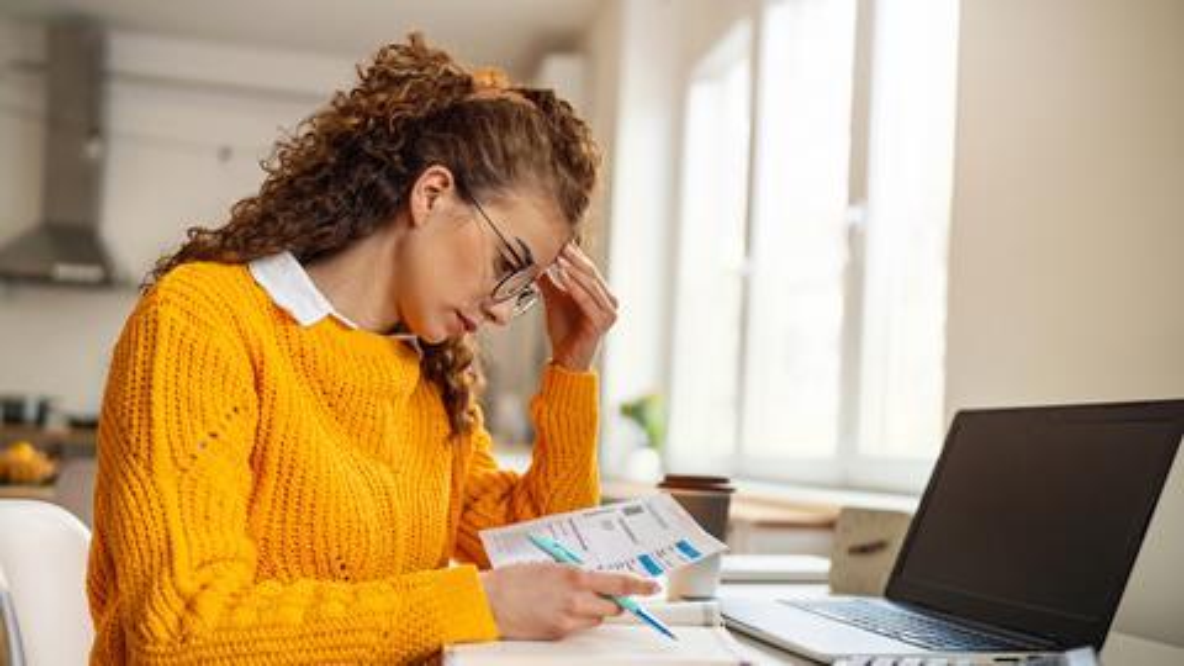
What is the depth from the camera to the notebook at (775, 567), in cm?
150.0
